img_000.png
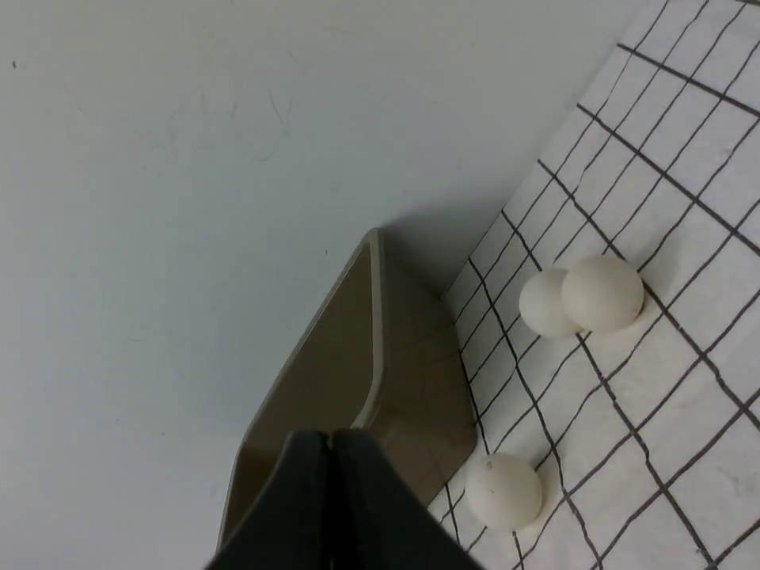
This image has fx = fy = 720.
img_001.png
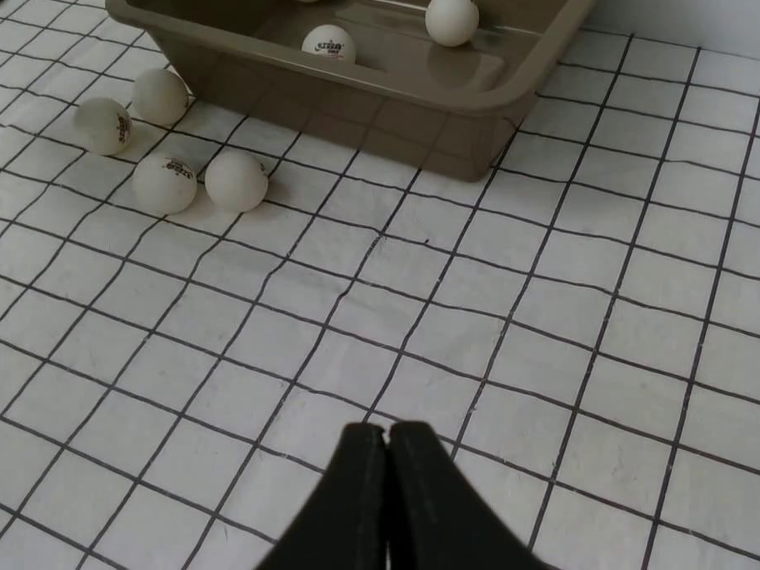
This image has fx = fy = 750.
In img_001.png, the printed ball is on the left.
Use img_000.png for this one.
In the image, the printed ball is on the right.
